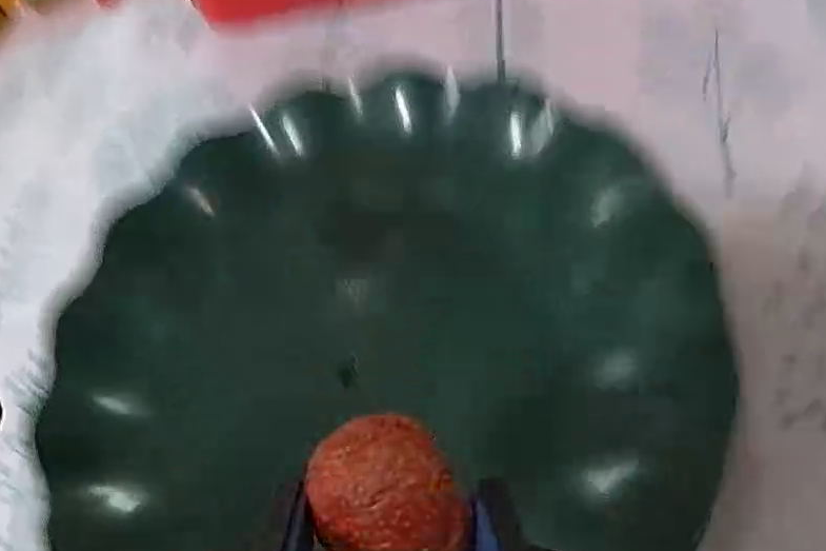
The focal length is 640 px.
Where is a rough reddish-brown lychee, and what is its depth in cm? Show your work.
Position in the image: (385, 498)
Edges: (319, 541), (449, 467)
Span in pixels = √((449 − 319)² + (541 − 467)²) = 150 px
True span ≈ 2.6 cm
Distance = focal length × true span / span in pixels = 640 × 2.6 / 150 = 11.1 cm
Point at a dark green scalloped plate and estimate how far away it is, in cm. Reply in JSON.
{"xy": [386, 279], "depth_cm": 22.5}
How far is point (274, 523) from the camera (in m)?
0.104
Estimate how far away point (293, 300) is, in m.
0.231
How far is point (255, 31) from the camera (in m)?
0.327
